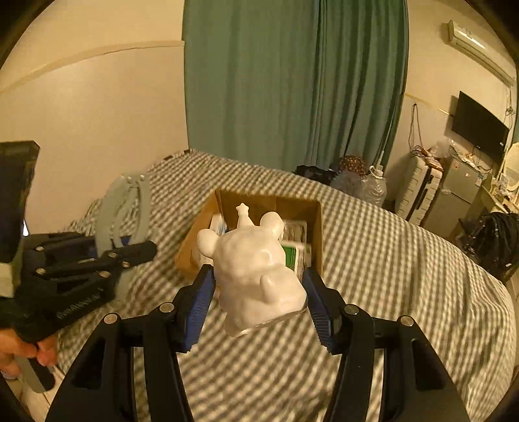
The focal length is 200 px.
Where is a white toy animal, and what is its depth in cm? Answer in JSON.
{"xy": [256, 276], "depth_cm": 9.4}
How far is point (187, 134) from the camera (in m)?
0.77
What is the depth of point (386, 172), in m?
1.78
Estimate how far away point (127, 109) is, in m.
0.48
